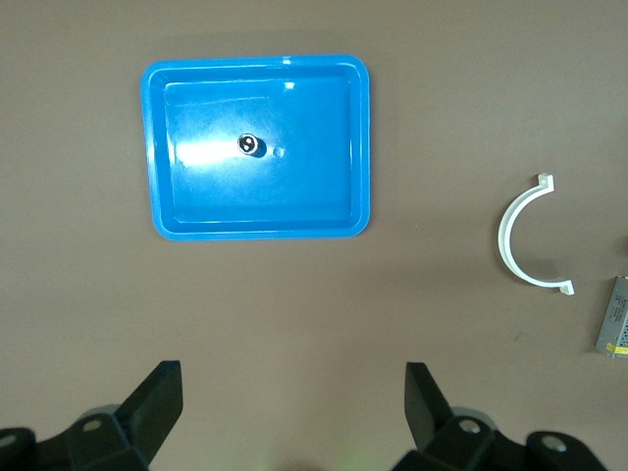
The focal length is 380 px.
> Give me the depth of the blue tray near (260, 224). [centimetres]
~60.4 centimetres
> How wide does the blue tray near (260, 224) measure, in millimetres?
~337 millimetres
